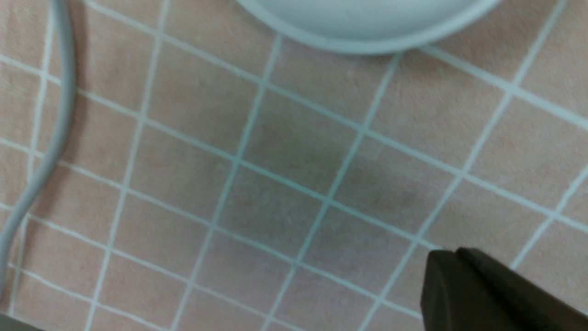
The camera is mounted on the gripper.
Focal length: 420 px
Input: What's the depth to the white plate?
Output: About 14.4 centimeters
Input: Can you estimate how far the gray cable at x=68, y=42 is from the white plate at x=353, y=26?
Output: About 12.6 centimeters
